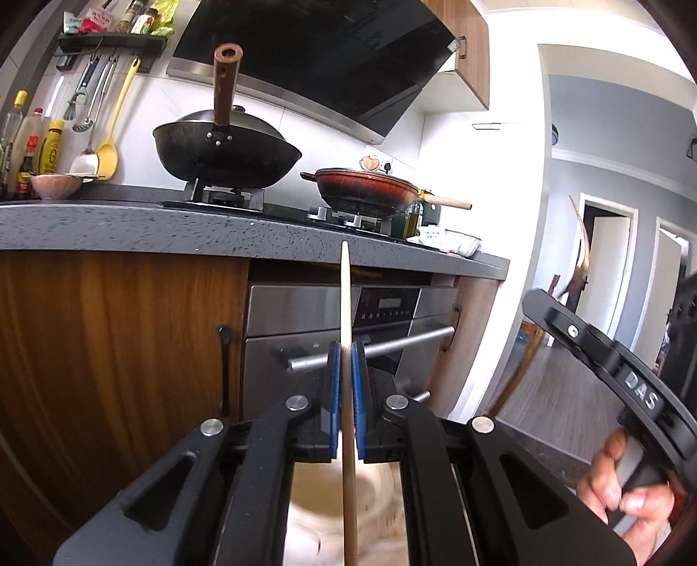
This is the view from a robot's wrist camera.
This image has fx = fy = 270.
**Please identify which of the point at (x=427, y=104) and the point at (x=428, y=266) is nearest the camera.**
The point at (x=428, y=266).

**Please identify which of the point at (x=154, y=388) and the point at (x=357, y=364) is nearest the camera.**
The point at (x=357, y=364).

**Please identify which of the point at (x=375, y=201) and the point at (x=493, y=133) is nearest the camera.**
The point at (x=375, y=201).

**What's the z-distance of the point at (x=565, y=276) from the camera? In mm, please.**
2645 mm.

